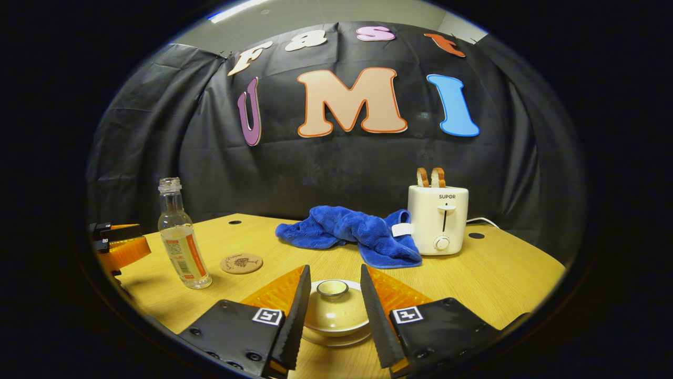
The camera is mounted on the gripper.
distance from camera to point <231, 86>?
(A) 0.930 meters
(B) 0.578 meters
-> (B) 0.578 meters
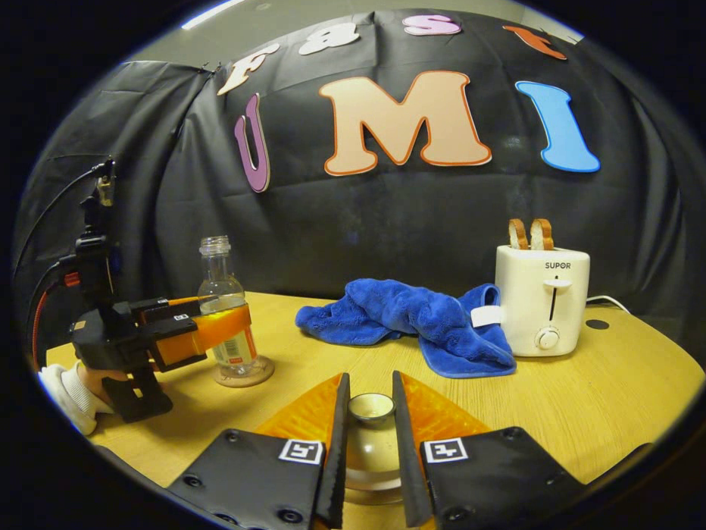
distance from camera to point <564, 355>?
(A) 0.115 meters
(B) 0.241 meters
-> (B) 0.241 meters
